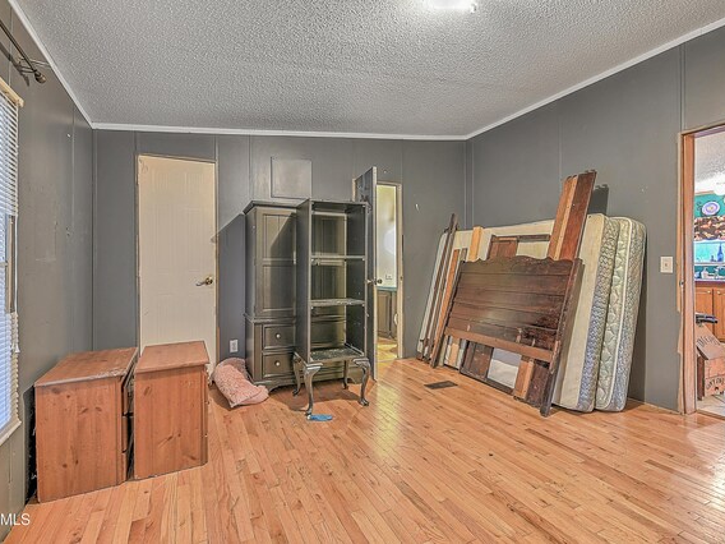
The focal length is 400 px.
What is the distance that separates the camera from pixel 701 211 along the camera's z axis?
673 centimetres

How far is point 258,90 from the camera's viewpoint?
134 inches

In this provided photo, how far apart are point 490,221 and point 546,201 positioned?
788mm

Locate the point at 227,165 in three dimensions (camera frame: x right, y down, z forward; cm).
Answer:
(-143, -113, 423)

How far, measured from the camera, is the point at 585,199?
3.29 metres

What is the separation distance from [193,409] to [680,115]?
3.93m

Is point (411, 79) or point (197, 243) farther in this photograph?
point (197, 243)

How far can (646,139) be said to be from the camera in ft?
10.2

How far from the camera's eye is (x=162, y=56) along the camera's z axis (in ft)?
9.31

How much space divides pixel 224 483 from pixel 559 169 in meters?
3.83

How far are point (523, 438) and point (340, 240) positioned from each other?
2.27 m

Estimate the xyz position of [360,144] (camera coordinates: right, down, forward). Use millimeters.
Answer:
(-18, -1489, 4635)

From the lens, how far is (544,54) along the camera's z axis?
2.93 meters

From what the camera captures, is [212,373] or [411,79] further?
[212,373]

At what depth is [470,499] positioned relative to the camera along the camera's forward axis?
76.7 inches

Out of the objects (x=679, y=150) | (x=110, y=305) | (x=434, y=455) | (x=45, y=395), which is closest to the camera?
(x=45, y=395)

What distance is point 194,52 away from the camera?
9.20 feet

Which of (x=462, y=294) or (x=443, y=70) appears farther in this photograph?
(x=462, y=294)

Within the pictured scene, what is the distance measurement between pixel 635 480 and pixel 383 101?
341 cm

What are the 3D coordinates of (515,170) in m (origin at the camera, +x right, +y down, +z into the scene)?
(1.70, -1.13, 4.34)

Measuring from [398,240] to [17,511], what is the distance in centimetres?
390

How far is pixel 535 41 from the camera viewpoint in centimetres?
274

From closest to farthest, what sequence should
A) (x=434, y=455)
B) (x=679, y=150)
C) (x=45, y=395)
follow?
(x=45, y=395), (x=434, y=455), (x=679, y=150)
